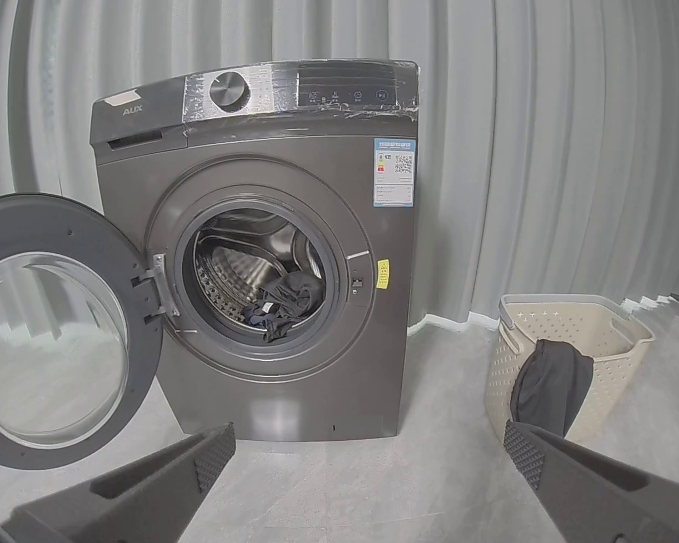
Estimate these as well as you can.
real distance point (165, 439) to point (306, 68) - 96 centimetres.
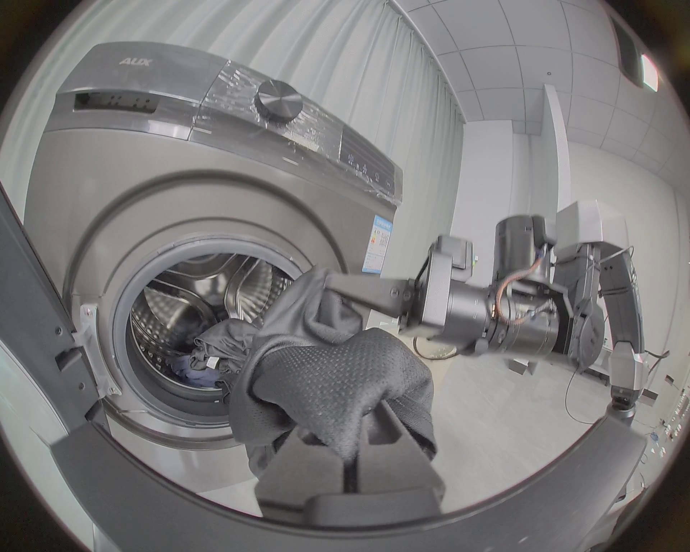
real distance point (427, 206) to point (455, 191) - 91 centimetres.
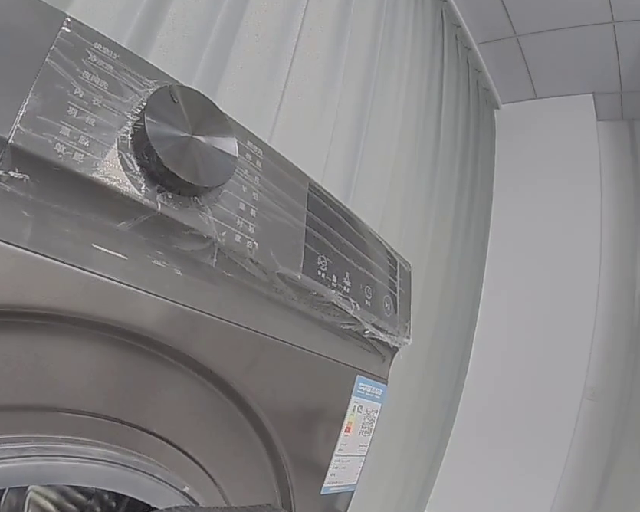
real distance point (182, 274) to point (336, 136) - 115 centimetres.
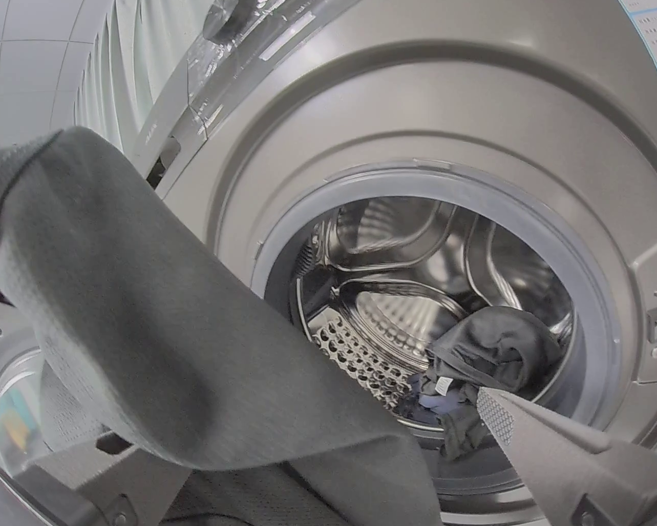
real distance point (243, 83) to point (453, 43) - 16 centimetres.
